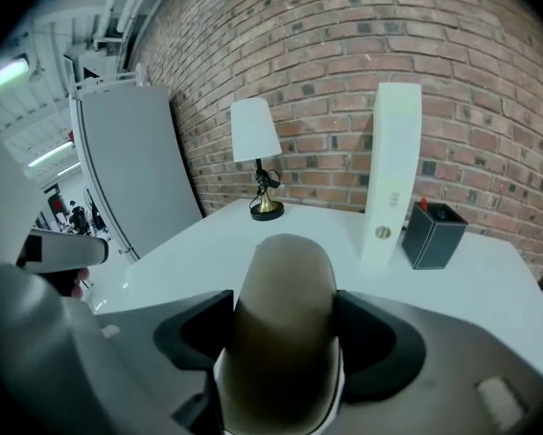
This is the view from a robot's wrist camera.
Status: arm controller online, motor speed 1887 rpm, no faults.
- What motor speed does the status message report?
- 1887 rpm
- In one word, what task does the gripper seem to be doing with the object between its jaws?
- Holding
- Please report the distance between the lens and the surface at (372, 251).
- About 24.7 centimetres.
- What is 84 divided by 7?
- 12
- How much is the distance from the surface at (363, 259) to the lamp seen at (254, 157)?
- 38.3 centimetres or so.
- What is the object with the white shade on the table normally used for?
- It is normally used to light up a room or a desk.
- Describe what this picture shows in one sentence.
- A gripper holds a rounded, blurry object in front of a white table with a lamp, a tall pale box and a dark container, against a brick wall.
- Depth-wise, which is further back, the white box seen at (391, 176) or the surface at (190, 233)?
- The surface at (190, 233) is deeper.
